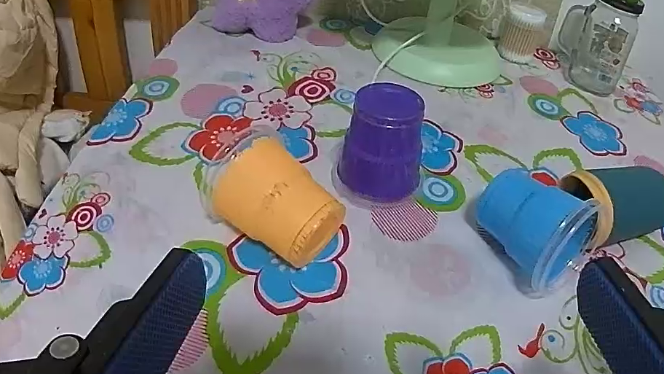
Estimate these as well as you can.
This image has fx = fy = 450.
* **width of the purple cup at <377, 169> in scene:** 59 millimetres.
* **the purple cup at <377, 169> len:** 93 millimetres.
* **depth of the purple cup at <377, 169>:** 334 millimetres.
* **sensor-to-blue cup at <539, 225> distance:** 279 millimetres.
